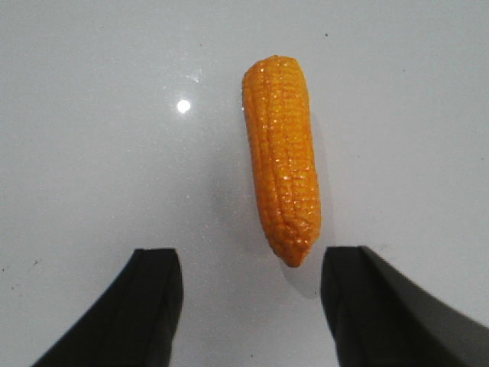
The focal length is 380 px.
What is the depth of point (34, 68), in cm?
31.0
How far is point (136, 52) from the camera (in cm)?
30.6
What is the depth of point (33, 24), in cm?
32.6
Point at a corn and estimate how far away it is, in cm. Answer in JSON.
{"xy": [283, 169], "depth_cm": 21.5}
